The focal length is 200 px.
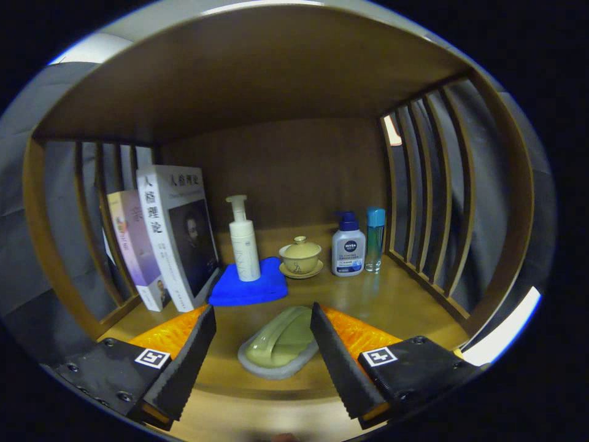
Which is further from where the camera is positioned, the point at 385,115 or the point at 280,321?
the point at 385,115

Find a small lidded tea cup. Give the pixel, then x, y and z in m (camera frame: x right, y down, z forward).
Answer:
(301, 256), at (0.013, 0.071, 0.352)

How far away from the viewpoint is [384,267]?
377mm

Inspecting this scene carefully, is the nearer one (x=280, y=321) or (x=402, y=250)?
(x=280, y=321)

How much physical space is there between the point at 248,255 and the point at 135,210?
21.6 centimetres

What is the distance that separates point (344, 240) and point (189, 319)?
287mm

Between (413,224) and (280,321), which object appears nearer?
(280,321)

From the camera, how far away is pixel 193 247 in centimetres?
31.4

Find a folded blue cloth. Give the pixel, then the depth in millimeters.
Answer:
(246, 285), 328 millimeters

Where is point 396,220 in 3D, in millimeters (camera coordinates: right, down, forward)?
(227, -5, 404)

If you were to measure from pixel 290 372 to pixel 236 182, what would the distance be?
405 millimetres

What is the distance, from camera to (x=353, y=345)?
0.082 meters

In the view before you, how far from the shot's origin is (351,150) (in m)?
0.400

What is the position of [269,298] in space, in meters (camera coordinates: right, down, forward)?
(-0.037, 0.144, 0.304)

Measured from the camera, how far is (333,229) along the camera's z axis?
44.1 centimetres

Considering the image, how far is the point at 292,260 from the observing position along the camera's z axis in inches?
13.97

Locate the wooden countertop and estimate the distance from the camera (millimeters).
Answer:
[390,301], 269 millimeters

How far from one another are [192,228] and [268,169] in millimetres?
208

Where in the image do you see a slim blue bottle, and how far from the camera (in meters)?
(375, 238), 0.350 meters

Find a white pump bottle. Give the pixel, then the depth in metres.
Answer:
(244, 242), 0.343 metres

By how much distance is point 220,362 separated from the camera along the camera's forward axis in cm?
16.8

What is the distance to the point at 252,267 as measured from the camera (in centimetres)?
35.2

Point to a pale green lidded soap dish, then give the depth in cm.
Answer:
[278,344], 16.8 cm
